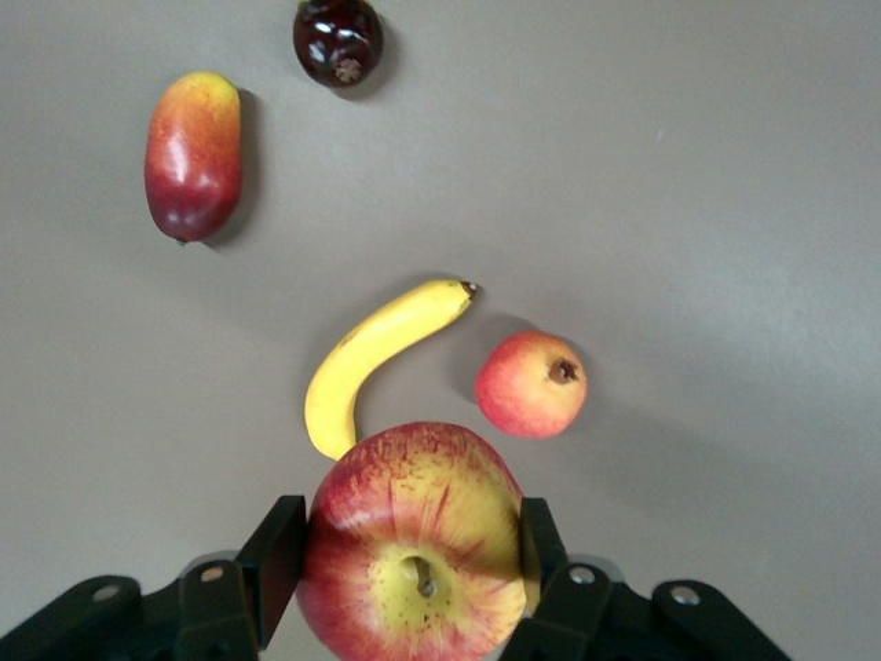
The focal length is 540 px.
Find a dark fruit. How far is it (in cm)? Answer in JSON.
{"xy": [337, 33], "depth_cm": 34.3}
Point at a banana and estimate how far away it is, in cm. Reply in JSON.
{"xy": [435, 303], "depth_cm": 39.3}
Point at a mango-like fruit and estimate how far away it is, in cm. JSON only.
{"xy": [194, 138], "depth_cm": 36.5}
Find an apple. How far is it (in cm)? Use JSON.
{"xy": [410, 563], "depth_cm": 14.4}
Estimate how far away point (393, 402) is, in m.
0.451
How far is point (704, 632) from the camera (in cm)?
9.4
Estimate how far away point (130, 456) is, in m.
0.488
